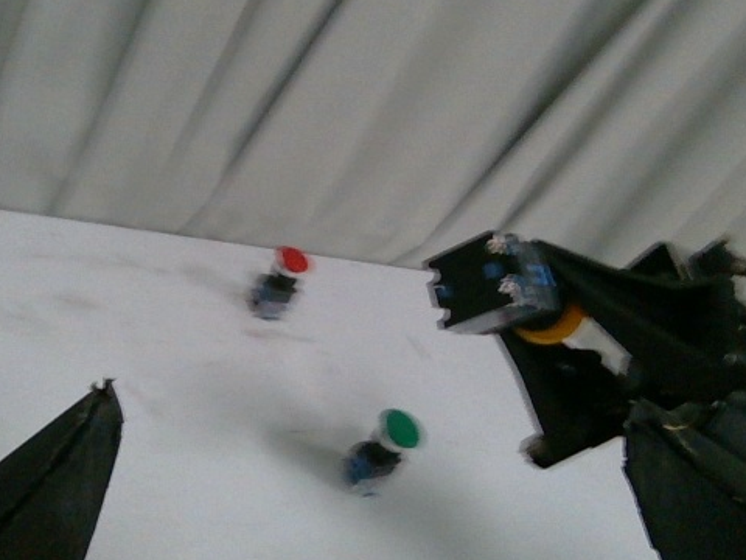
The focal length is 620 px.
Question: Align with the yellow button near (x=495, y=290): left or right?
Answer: Measured against the claw, the yellow button near (x=495, y=290) lies right.

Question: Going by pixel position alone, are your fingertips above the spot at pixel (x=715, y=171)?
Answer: No.

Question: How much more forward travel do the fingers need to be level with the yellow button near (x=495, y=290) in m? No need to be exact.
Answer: The remaining forward travel before the fingers are even with the yellow button near (x=495, y=290) is 0.14 meters.

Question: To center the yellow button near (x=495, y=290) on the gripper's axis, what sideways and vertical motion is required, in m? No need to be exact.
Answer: In the gripper frame, pointing the fingers straight at the yellow button near (x=495, y=290) calls for a shift of 0.07 meters right and 0.07 meters down.

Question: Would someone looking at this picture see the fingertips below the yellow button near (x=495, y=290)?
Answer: Yes.

